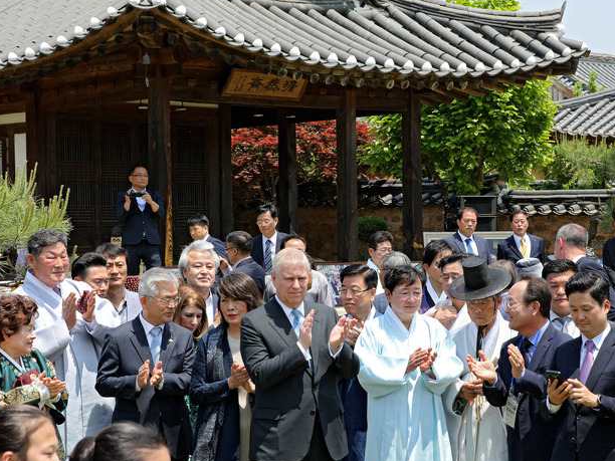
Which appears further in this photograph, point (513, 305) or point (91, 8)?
point (91, 8)

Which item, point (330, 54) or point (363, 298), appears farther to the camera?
point (330, 54)

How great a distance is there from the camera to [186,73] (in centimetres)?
1148

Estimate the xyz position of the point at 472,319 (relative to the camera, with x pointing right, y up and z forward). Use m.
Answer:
(1.06, -0.57, 6.77)

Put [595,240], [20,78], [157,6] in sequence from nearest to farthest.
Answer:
[157,6], [20,78], [595,240]

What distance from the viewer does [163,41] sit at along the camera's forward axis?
10.3 metres

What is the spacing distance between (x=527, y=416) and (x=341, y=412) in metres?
1.09

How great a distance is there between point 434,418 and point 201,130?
26.5 ft

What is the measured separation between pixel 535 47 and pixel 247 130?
10527mm

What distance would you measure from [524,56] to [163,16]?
4607 millimetres

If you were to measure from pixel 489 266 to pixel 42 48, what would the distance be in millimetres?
5481

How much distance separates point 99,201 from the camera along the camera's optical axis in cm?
1322

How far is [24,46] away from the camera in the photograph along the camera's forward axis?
11.0m

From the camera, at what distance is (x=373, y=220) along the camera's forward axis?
19.4 metres

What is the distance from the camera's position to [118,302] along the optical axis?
25.6 feet

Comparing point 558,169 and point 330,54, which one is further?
point 558,169

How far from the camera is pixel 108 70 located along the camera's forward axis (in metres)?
11.4

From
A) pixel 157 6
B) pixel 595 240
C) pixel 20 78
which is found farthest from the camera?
pixel 595 240

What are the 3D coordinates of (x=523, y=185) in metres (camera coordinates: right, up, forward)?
(4.71, 0.99, 23.13)

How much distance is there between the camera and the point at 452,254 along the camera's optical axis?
7967mm

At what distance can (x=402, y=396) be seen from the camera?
639 centimetres

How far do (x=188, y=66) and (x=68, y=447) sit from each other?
5.66m

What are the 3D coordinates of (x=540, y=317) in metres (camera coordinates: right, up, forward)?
(1.37, -0.51, 6.20)
